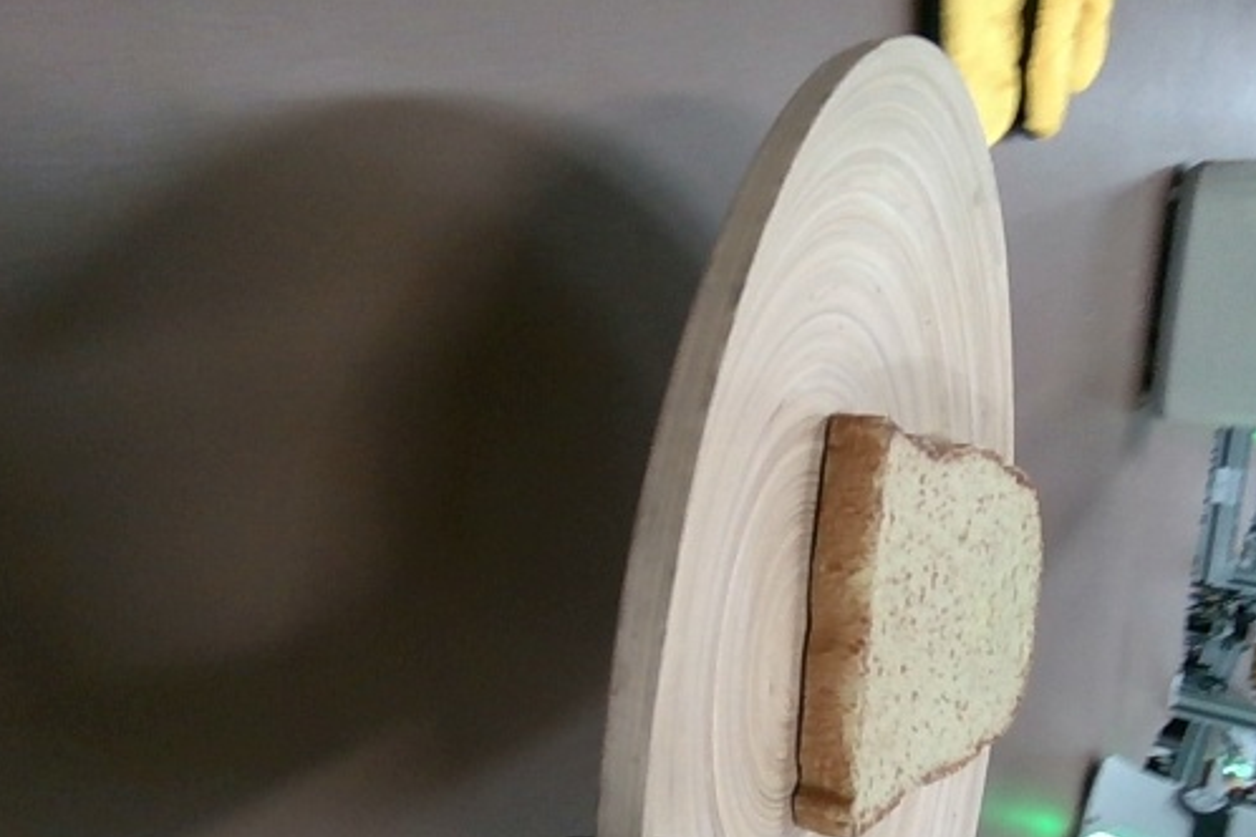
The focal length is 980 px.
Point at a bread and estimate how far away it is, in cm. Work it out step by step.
Location: (926, 535)
Edge pixels: (907, 792), (936, 441)
Size in the image = √((936 - 907)² + (792 - 441)²) = 352 px
Real size ≈ 10.0 cm
Distance from the camera = focal length × real size / size in the image = 980 × 10.0 / 352 = 27.8 cm
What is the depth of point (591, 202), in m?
0.261
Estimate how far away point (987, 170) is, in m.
0.285
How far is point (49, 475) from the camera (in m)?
0.163
